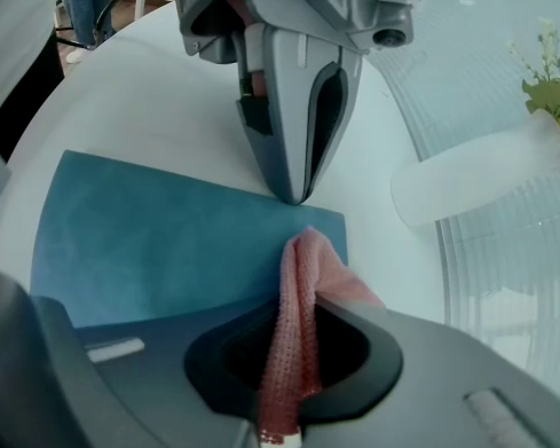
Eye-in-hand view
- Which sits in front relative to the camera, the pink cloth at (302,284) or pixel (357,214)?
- The pink cloth at (302,284).
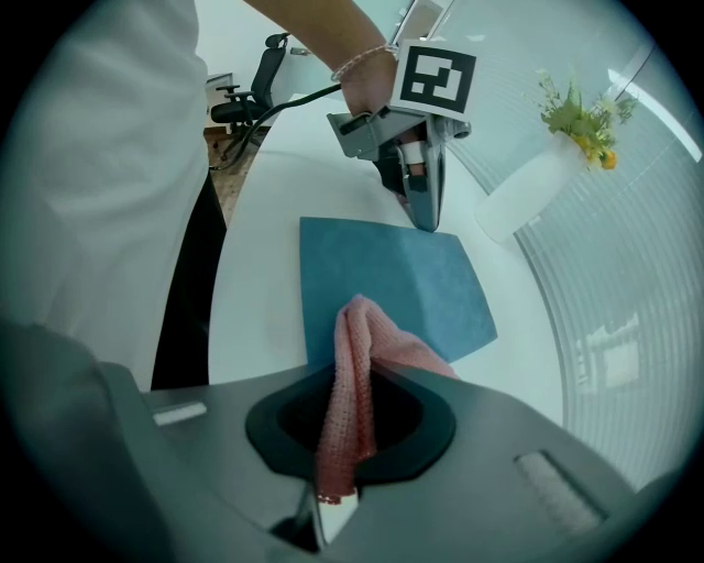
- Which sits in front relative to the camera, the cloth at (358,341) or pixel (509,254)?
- The cloth at (358,341).
